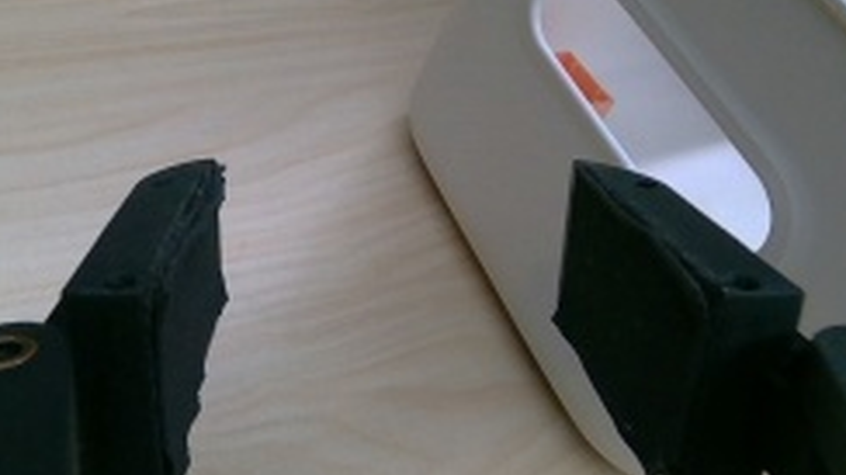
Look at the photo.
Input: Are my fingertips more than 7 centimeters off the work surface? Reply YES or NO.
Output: YES
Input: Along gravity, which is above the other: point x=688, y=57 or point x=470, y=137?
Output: Point x=688, y=57
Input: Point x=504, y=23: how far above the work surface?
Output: About 8.0 centimeters
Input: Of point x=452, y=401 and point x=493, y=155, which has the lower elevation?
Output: Point x=452, y=401
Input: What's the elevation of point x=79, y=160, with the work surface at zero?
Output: About 0.0 centimeters
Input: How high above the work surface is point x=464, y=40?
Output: About 6.2 centimeters
